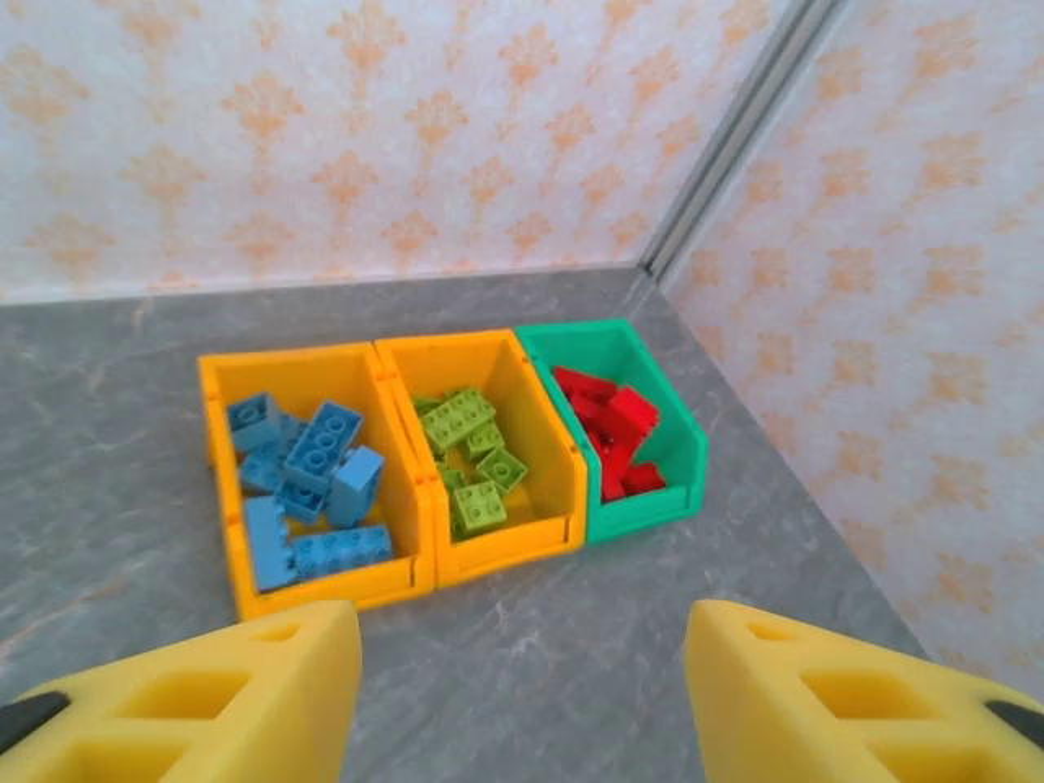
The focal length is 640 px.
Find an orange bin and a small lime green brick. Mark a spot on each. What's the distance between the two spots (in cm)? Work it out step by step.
Orange bin: pixel (436, 366), depth: about 51.6 cm
Small lime green brick: pixel (501, 465), depth: about 51.1 cm
Offset across the image: about 9.5 cm
Depth offset = 51.6 - 51.1 = 0.5 cm
Distance = sqrt(offset across the image^2 + depth offset^2) = sqrt(9.5^2 + 0.5^2) = 9.5 cm
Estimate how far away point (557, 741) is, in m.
0.418
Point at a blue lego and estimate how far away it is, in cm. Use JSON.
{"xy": [266, 526], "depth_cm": 41.0}
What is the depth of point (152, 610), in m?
0.389
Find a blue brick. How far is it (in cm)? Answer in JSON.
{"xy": [310, 465], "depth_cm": 43.3}
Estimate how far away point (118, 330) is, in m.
0.507
